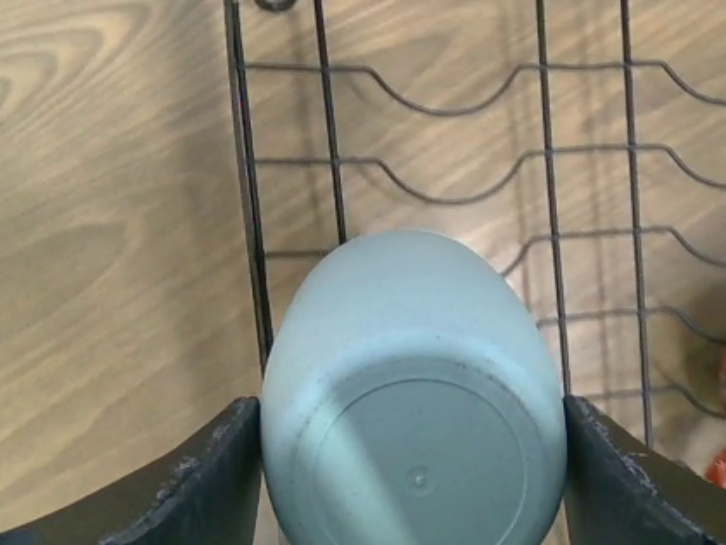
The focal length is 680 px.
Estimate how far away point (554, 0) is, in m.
0.28
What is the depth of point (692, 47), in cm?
29.6
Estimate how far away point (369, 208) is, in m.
0.28
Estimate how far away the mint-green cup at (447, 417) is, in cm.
12.2
